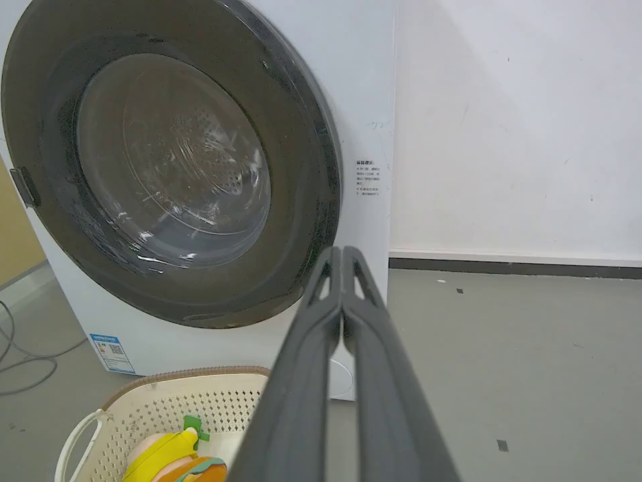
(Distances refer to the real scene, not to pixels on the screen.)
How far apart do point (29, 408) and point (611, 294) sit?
4.869 feet

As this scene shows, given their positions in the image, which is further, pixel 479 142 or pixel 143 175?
pixel 479 142

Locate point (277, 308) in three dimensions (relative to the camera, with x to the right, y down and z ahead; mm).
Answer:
(-65, 102, 492)

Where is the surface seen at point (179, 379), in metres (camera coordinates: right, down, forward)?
(-0.241, 0.237, 0.561)

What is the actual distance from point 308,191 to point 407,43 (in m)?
0.58

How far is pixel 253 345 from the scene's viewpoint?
0.60m

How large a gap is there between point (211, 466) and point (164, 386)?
15.4 cm

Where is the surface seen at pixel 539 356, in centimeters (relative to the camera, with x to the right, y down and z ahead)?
(49.9, 26.5, 71.5)

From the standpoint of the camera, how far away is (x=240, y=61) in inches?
13.59

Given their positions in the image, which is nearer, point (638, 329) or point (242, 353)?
point (242, 353)

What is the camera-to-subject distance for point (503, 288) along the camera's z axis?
0.94 meters

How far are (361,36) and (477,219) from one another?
71.9 centimetres

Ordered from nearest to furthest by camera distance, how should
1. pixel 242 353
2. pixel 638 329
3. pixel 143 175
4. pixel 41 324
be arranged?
pixel 143 175 → pixel 242 353 → pixel 638 329 → pixel 41 324

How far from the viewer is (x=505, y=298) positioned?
2.957 feet

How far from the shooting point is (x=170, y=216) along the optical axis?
555mm

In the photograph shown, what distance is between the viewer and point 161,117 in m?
0.47

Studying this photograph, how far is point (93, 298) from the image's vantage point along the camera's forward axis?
621 millimetres

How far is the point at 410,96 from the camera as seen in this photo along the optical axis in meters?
0.80

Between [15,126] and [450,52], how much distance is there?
2.730 feet

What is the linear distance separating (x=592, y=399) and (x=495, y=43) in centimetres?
79.3

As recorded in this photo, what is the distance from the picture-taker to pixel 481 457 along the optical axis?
0.54 meters

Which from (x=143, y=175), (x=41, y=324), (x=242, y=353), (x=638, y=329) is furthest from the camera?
(x=41, y=324)

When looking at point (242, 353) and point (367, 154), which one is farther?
point (242, 353)
